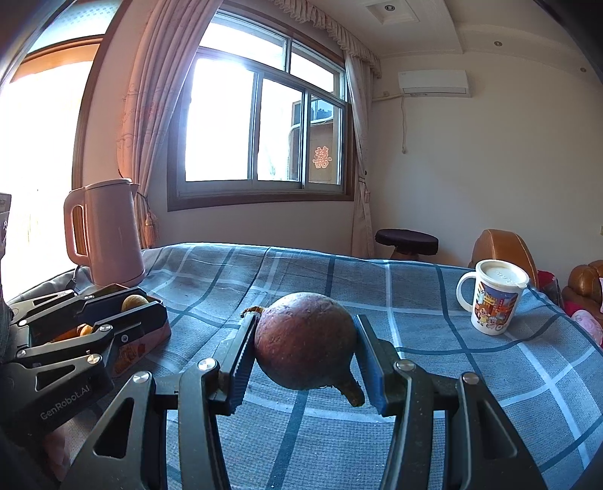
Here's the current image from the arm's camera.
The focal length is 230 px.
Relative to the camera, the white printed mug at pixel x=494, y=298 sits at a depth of 24.6 cm.
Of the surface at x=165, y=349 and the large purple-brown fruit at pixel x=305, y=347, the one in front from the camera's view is the large purple-brown fruit at pixel x=305, y=347.
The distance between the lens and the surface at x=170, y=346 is 24.1 cm.
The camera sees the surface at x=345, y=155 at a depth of 217.2 cm.
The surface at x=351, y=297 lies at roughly 37.4 cm from the camera.
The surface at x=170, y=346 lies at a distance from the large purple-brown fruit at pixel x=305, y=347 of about 24.2 cm.
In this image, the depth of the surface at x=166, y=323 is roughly 26.3 cm.
